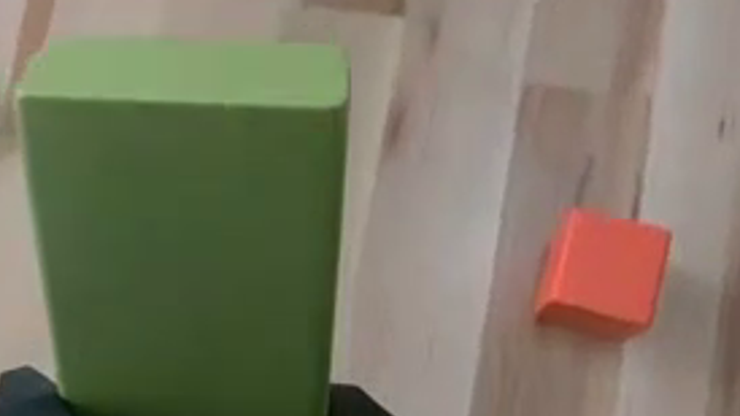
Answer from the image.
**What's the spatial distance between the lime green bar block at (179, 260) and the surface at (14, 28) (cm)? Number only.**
28.4

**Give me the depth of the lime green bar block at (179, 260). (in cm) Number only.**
7.8

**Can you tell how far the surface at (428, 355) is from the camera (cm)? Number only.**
28.6

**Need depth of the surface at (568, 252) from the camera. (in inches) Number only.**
10.5

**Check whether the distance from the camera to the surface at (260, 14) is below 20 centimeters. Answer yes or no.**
no

